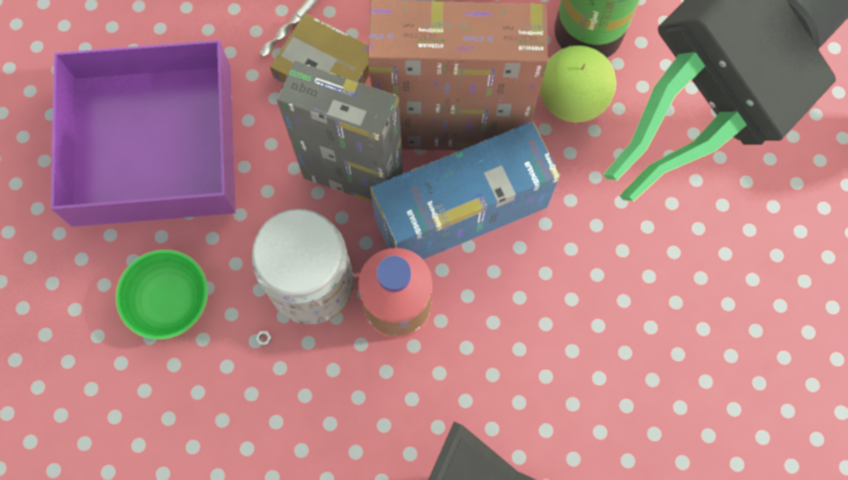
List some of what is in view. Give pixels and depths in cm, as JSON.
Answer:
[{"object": "box", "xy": [458, 67], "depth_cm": 84.0}, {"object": "bin", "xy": [142, 134], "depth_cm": 102.9}]

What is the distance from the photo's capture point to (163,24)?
1.068 metres

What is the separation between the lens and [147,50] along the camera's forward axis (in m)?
1.001

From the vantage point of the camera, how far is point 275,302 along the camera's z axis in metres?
0.914

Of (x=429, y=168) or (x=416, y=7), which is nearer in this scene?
(x=416, y=7)

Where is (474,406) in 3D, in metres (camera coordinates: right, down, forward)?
(0.049, 0.162, 0.955)

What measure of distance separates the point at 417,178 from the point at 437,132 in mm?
86

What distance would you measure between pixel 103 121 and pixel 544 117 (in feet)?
1.525

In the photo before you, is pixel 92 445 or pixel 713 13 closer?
pixel 713 13

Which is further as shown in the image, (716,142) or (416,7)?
(416,7)

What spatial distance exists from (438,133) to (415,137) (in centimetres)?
2.6

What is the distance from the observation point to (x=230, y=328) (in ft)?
3.200

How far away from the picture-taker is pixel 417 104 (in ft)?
3.007

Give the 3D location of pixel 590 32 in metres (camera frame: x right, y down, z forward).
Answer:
(0.169, -0.211, 0.996)

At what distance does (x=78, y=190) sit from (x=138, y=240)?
8.4 cm

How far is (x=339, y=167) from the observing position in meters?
0.940

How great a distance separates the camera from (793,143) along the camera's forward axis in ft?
3.384

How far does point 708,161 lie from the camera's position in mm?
1026
